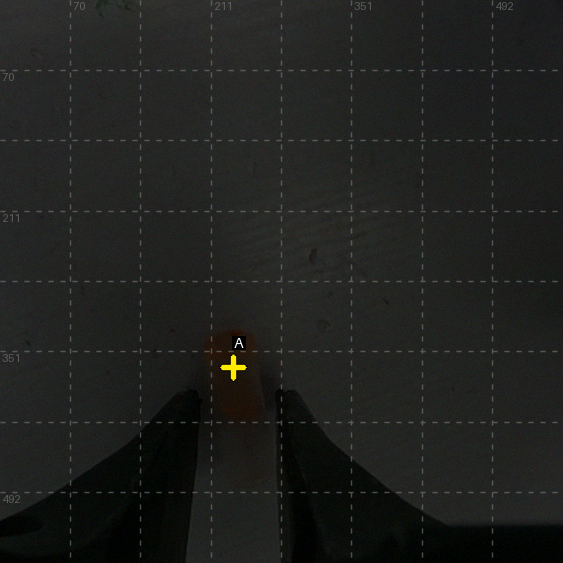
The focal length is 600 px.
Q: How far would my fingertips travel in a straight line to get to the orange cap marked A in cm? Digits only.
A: 0.9
